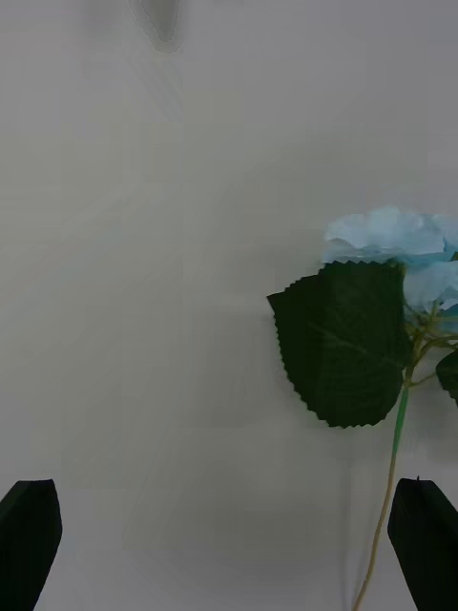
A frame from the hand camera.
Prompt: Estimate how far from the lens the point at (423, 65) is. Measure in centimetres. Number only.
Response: 26.0

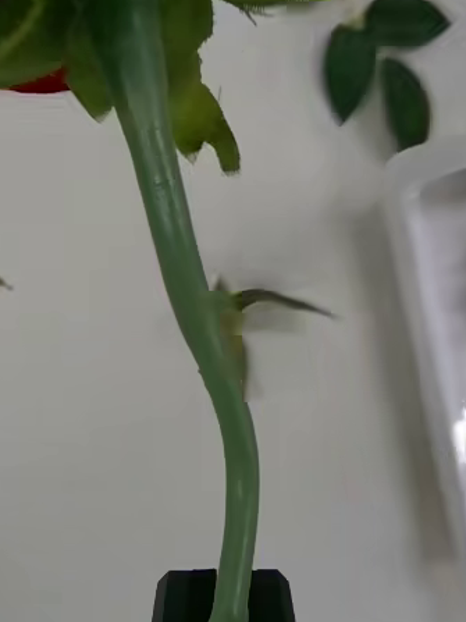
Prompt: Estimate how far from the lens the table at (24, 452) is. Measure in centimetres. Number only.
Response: 35.6

